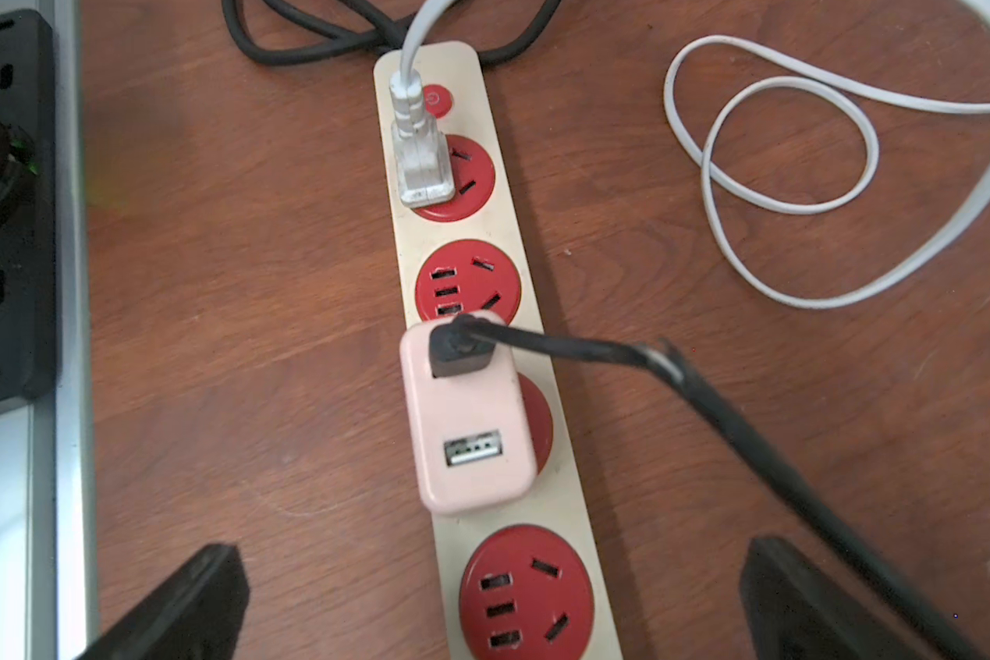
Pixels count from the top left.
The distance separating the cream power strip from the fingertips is 2.2 inches.
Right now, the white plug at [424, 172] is 4.8 inches from the gripper tips.
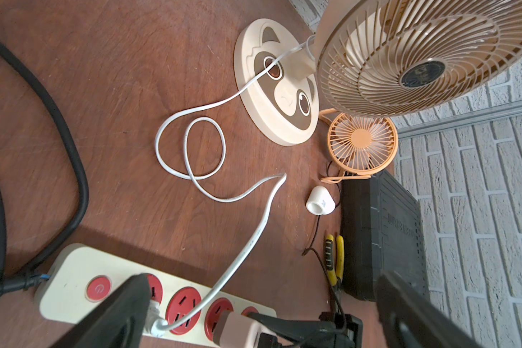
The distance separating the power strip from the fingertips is 6.3 inches.
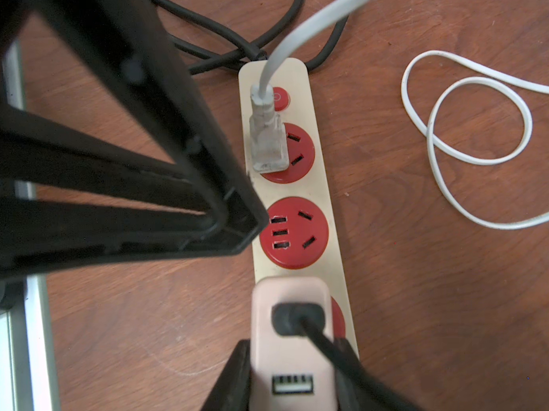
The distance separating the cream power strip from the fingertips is 1.9 inches.
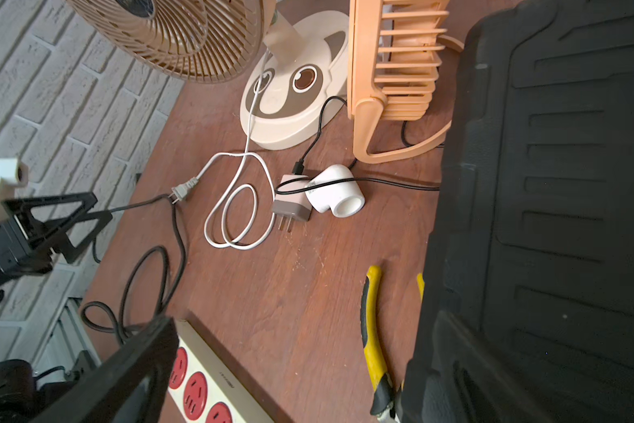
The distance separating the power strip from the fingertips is 9.8 inches.
